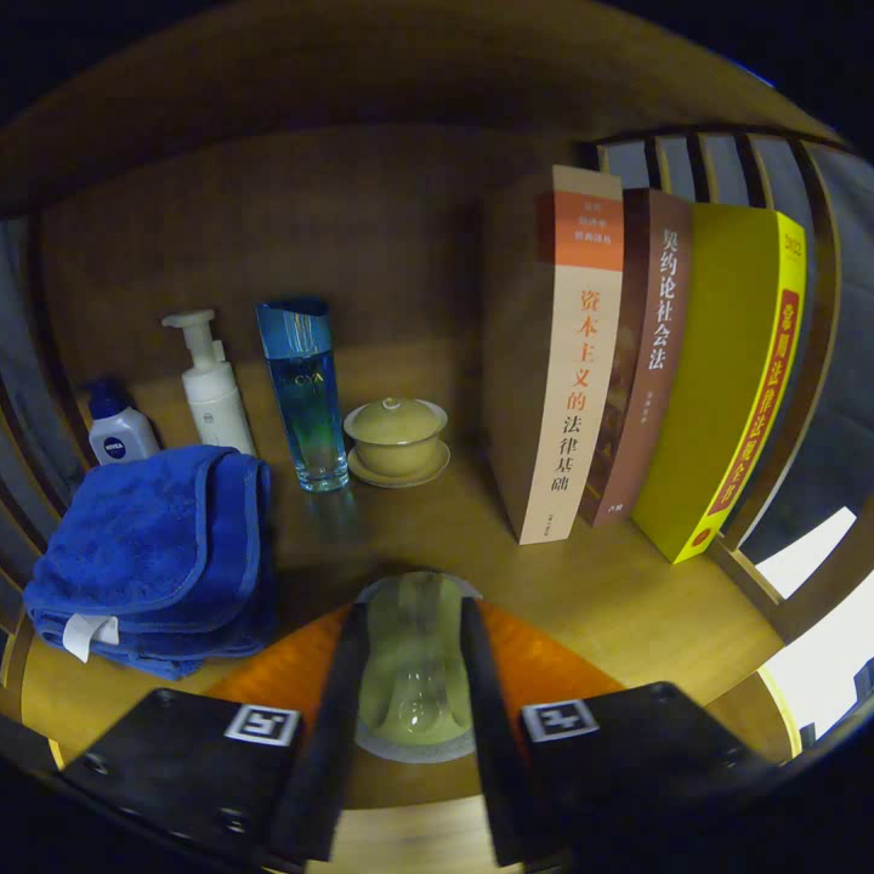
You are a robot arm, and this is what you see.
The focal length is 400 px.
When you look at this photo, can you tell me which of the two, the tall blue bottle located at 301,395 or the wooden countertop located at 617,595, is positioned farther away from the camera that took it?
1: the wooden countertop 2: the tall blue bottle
2
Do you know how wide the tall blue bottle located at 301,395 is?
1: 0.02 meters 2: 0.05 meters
2
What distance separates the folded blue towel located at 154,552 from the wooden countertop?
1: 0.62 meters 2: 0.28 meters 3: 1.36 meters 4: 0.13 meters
2
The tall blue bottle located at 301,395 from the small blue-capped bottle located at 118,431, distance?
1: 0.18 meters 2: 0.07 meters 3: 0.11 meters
1
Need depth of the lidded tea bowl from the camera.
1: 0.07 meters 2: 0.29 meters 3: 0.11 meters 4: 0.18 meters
2
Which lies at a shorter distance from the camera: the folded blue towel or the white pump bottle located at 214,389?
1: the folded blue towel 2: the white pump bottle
1
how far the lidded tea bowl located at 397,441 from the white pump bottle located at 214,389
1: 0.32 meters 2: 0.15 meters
2
